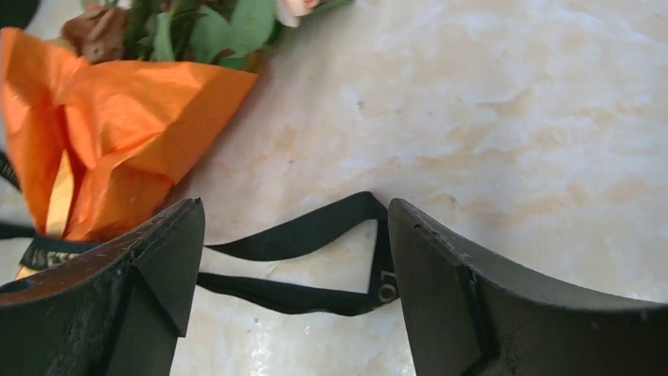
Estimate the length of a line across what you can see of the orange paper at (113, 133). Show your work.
Real size: about 11.2 cm
Endpoints: (94, 239), (127, 60)
Apparent size = sqrt((127 - 94)^2 + (239 - 60)^2) = 182 px
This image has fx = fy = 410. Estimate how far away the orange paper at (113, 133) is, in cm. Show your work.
Depth = focal length * real size / apparent size = 410 * 11.2 / 182 = 25.2 cm
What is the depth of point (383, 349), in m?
0.221
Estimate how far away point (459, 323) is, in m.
0.084
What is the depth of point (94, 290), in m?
0.072
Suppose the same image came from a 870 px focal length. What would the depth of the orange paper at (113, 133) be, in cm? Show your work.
Depth = focal length * real size / apparent size = 870 * 11.2 / 182 = 53.5 cm
